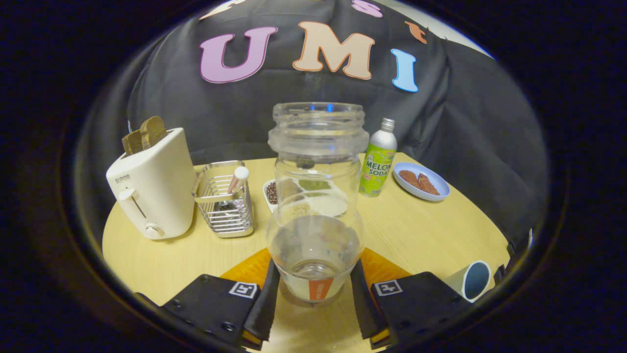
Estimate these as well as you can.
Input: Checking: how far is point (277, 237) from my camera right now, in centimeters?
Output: 8.8 cm.
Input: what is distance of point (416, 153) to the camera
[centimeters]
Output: 78.0 cm.
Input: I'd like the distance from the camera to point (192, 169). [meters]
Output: 0.292 m.
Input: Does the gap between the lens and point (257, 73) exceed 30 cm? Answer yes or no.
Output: Yes.
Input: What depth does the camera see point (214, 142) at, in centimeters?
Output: 48.0 cm.
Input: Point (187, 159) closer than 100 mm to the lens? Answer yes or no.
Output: No.
